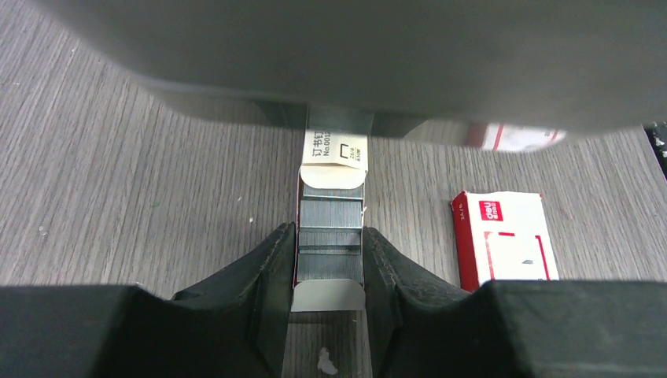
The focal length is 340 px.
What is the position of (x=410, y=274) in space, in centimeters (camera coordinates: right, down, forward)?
(2.0, 2.1, 8.8)

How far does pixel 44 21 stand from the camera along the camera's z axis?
186mm

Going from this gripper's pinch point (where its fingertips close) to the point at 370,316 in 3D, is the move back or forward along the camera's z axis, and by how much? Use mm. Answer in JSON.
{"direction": "back", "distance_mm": 39}

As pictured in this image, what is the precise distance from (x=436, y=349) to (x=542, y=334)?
2.3 centimetres

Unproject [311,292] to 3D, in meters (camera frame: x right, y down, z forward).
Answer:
(-0.009, 0.039, 0.133)

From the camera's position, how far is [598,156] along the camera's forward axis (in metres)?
0.19

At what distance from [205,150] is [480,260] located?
0.445 feet

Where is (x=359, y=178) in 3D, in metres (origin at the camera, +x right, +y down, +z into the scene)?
(0.011, -0.006, 0.148)

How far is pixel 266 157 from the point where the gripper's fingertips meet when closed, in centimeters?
5.0

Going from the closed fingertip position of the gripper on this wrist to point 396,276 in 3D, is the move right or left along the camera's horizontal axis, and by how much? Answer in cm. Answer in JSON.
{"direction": "right", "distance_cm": 1.9}

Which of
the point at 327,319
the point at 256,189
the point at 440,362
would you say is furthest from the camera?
the point at 256,189

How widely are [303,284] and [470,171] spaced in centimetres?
10.6

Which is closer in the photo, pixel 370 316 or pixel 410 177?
pixel 370 316

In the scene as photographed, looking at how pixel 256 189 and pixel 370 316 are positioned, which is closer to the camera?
pixel 370 316

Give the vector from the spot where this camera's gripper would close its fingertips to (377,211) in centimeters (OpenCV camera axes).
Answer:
(2.3, -0.8, 1.3)

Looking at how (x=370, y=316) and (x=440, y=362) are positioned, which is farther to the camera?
(x=370, y=316)

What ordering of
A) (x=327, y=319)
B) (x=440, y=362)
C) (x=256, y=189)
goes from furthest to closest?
(x=256, y=189)
(x=327, y=319)
(x=440, y=362)

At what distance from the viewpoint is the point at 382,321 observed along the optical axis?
81mm

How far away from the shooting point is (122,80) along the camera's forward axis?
176 millimetres

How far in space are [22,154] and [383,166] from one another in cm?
16.9

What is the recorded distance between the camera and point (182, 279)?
14.0 centimetres

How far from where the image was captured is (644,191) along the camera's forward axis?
0.18 m

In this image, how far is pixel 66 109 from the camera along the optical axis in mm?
166

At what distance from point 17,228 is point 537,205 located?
22.6 centimetres

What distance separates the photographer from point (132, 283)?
137 mm

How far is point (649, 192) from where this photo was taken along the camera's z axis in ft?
0.61

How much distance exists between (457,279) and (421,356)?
0.10 metres
